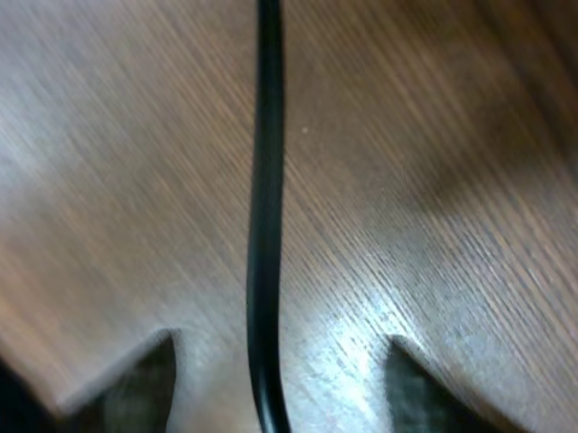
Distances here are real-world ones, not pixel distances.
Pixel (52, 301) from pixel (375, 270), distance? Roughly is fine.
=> About 0.17 metres apart.
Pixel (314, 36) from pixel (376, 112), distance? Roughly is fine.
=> About 0.03 metres apart.
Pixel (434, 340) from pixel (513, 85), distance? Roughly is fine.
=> About 0.08 metres apart.
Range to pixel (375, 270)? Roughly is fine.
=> About 0.13 metres from the camera.
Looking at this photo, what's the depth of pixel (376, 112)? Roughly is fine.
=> It's about 0.11 metres away.
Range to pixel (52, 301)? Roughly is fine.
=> Maybe 0.21 metres.
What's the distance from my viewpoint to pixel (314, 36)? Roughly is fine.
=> It's 0.11 metres away.
